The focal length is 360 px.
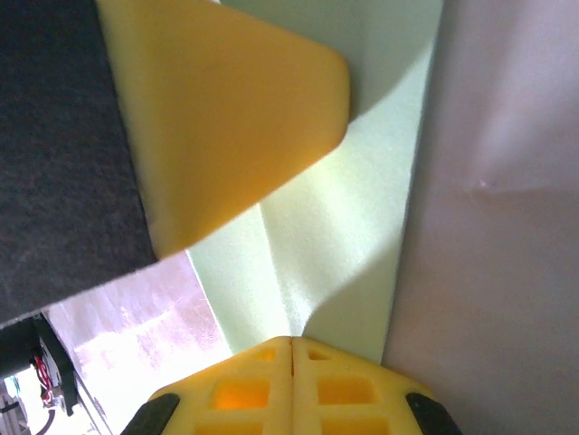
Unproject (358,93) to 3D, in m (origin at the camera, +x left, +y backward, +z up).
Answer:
(-0.013, -0.066, 0.024)

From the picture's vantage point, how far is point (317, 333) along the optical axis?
87 mm

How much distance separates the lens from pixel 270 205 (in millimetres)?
89

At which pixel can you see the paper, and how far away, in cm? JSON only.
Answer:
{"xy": [362, 227], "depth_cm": 7.2}

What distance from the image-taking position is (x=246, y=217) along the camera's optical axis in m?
0.097

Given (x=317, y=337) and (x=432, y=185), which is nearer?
(x=432, y=185)

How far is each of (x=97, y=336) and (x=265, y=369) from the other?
0.672 ft

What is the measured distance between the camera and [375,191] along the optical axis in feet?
0.223

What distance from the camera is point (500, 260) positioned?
2.18 inches

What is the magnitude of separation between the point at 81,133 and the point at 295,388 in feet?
0.178

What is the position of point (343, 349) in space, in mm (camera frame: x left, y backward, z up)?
(-12, -82, -30)

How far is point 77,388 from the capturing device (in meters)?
0.322

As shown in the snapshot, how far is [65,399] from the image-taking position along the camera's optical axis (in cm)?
32.4

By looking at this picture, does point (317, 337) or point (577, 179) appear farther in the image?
point (317, 337)

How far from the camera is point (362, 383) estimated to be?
0.070 m

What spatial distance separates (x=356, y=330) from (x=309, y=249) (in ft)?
0.067

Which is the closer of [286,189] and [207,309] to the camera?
[286,189]
